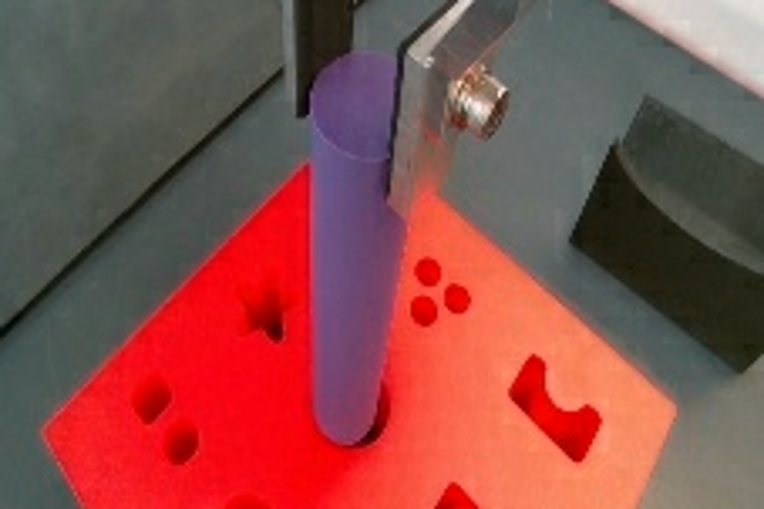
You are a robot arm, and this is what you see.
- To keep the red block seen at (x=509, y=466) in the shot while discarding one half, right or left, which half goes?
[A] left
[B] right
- [A]
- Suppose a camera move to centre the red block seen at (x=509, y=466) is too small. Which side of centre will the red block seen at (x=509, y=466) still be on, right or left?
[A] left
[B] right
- [B]
